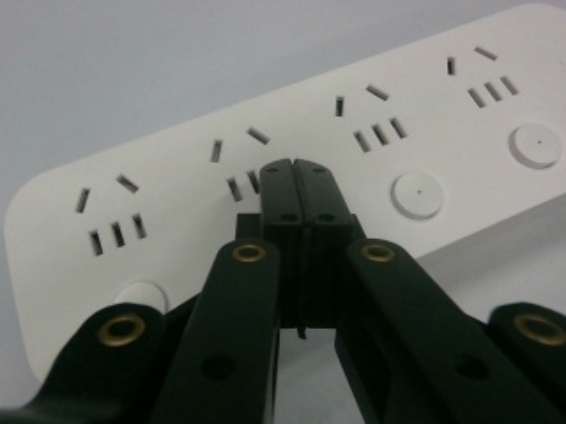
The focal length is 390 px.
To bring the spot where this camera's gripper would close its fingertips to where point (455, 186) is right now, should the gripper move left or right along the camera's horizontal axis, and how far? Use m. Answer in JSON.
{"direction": "right", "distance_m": 0.047}

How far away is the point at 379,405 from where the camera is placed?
0.066 m

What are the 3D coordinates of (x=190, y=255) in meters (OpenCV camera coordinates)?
(-0.026, 0.012, 0.107)

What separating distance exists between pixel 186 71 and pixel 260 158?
77 millimetres

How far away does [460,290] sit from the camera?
0.448 ft

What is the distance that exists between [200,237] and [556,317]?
82 mm

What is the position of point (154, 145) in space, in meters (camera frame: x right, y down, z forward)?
(-0.041, -0.021, 0.119)

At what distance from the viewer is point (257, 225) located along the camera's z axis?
0.093 metres

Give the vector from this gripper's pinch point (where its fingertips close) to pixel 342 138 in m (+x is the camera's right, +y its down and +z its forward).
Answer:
(0.014, -0.025, 0.010)

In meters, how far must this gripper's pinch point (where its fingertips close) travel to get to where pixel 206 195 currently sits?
0.029

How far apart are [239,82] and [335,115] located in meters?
0.061

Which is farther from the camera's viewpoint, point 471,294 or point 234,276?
point 471,294

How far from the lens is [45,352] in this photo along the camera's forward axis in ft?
0.316

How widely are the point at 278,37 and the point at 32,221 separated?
129mm

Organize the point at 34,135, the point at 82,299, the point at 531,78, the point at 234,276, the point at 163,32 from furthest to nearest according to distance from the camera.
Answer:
the point at 163,32, the point at 34,135, the point at 531,78, the point at 82,299, the point at 234,276

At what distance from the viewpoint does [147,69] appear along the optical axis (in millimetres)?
169

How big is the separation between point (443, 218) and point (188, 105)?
11.0 centimetres

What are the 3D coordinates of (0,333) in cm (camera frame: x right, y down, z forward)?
(-9.7, 4.2, 12.7)

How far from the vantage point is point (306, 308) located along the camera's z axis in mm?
87

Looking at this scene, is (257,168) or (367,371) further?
(257,168)

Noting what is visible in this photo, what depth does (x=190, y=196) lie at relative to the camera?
11.3cm

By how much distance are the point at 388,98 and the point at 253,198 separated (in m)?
0.057

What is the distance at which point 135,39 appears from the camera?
0.575 ft

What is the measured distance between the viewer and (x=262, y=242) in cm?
7.9

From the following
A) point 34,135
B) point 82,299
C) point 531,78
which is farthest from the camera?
point 34,135

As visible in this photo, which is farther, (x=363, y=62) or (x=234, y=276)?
(x=363, y=62)

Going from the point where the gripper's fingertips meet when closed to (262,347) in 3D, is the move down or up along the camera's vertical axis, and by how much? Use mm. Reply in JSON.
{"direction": "down", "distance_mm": 18}
